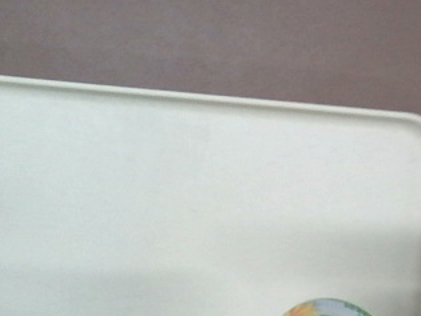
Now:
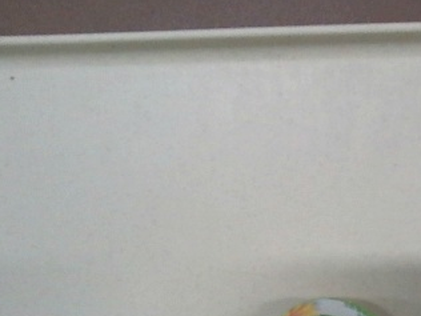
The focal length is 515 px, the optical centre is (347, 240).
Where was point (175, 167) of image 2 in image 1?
[16, 168]
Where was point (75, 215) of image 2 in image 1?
out of view
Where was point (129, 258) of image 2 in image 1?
out of view
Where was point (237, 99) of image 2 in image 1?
[62, 125]
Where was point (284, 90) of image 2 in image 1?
[95, 122]
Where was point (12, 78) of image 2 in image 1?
out of view
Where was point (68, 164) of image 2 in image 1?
out of view
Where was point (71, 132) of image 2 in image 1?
out of view
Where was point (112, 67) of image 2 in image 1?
out of view
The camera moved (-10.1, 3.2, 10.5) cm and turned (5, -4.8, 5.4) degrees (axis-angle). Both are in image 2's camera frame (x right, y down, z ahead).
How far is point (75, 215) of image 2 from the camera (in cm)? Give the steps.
Same point in image 1: out of view, so can't triangulate
Depth: about 22.0 cm
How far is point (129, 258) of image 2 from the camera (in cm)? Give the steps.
Same point in image 1: out of view, so can't triangulate
Depth: about 22.1 cm
